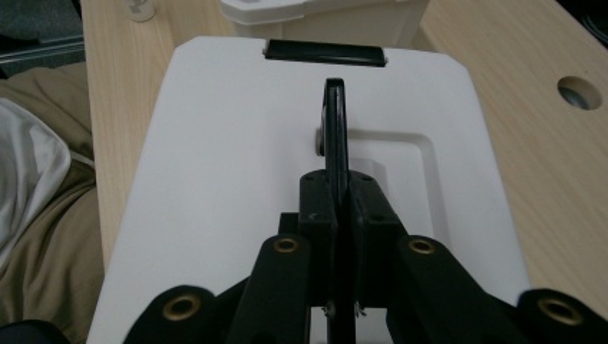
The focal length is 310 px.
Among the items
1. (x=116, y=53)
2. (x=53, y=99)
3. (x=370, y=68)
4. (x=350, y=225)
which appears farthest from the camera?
(x=53, y=99)

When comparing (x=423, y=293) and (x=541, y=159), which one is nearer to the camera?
(x=423, y=293)

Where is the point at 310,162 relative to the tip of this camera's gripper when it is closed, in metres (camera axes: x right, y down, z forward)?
(-0.006, -0.011, 0.031)

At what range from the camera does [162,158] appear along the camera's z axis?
13.9cm

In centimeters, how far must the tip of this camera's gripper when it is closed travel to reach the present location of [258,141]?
5.3

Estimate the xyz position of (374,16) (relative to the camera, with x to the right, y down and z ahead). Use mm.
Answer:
(56, -122, 243)

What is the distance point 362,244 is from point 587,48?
491 millimetres

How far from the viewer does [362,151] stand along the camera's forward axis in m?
0.162

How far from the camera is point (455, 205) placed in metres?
0.133

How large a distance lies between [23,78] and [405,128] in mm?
511

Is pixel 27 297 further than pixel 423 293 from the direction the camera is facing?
Yes

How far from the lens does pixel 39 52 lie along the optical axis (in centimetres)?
113.1

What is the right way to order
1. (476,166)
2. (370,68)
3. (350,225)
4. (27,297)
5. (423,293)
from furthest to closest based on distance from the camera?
(27,297)
(370,68)
(476,166)
(350,225)
(423,293)

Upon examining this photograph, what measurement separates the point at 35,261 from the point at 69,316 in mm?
66

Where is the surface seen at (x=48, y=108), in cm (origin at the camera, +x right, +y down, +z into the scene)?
(-33.0, -8.2, 39.9)

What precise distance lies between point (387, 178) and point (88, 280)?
1.117 feet

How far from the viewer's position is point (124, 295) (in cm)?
9.8

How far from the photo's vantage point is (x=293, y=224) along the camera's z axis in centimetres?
8.4

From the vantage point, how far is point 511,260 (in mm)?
120

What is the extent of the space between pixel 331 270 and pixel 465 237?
0.245 ft

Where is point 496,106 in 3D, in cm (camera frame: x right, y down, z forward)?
(21.2, -7.1, 33.9)

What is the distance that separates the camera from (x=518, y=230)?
0.915ft

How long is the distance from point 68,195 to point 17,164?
0.192ft

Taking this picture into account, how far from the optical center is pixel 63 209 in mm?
361

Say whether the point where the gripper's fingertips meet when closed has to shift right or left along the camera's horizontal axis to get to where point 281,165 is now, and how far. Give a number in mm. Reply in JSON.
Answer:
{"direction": "left", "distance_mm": 19}

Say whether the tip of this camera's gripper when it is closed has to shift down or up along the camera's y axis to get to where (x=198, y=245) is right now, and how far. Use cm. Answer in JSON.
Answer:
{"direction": "down", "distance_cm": 2.0}

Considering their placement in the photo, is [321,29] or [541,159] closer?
[321,29]
